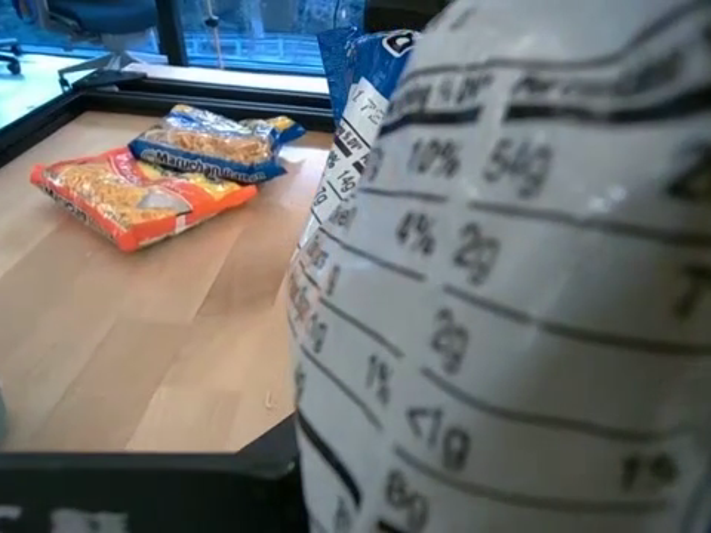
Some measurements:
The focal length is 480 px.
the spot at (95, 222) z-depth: 378 mm.
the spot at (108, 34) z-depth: 2583 mm.
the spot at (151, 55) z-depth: 2721 mm.
